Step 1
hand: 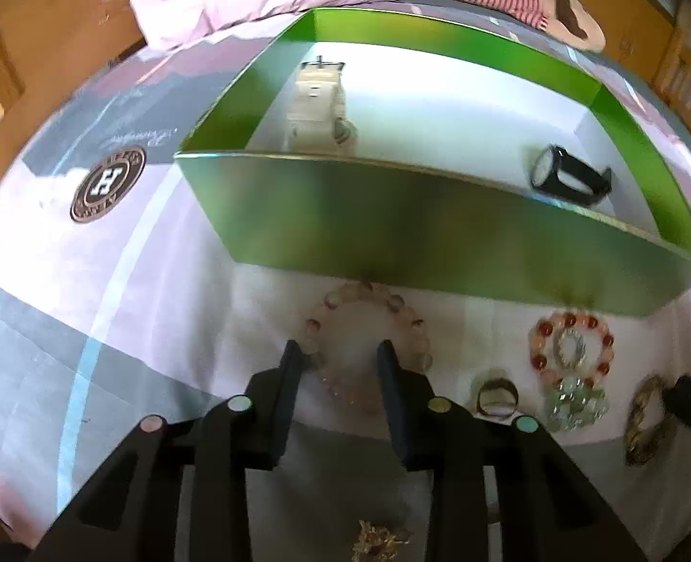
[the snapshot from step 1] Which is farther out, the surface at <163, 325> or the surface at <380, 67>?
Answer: surface at <380, 67>
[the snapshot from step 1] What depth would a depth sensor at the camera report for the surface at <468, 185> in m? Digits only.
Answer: 0.073
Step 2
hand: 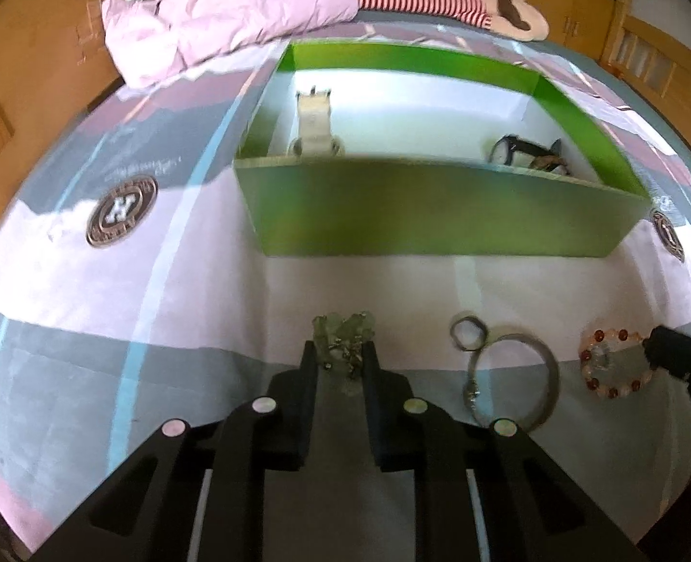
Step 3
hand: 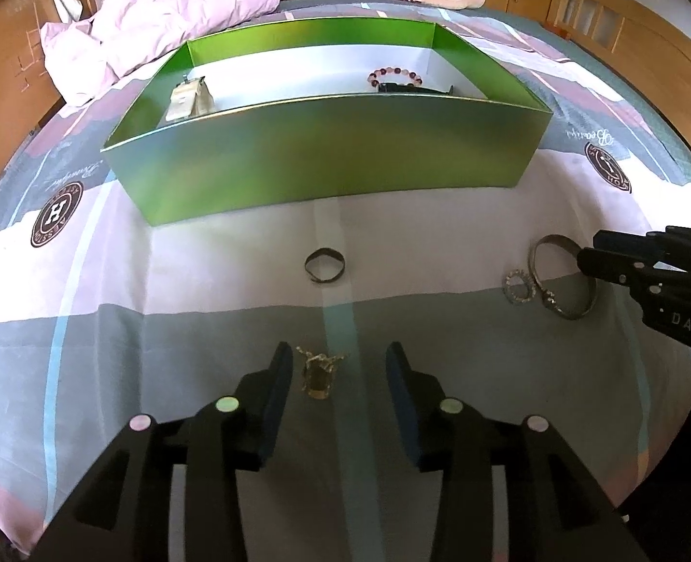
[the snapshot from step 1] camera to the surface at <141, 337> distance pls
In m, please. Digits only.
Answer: 0.122
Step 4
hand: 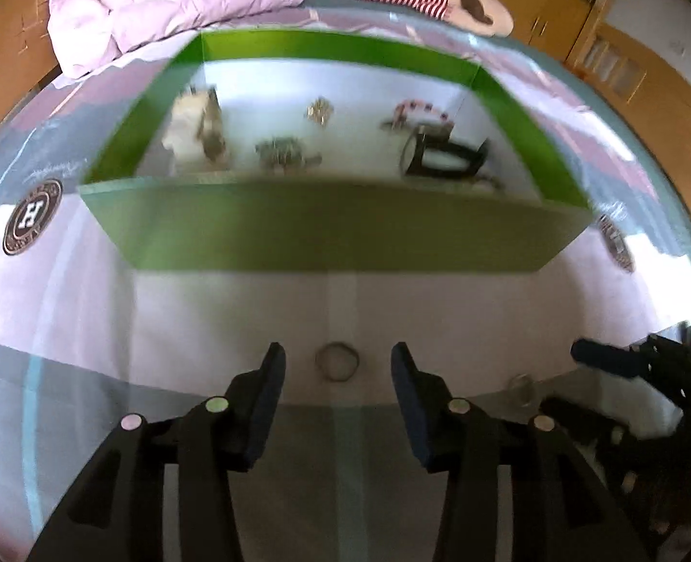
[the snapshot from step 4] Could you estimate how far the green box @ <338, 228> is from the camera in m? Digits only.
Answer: 0.127
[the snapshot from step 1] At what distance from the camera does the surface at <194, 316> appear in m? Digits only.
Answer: 0.125
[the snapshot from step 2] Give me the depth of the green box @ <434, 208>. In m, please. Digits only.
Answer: 0.139
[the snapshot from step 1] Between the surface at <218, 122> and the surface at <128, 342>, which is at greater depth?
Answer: surface at <128, 342>
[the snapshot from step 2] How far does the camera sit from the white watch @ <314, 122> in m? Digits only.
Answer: 0.157
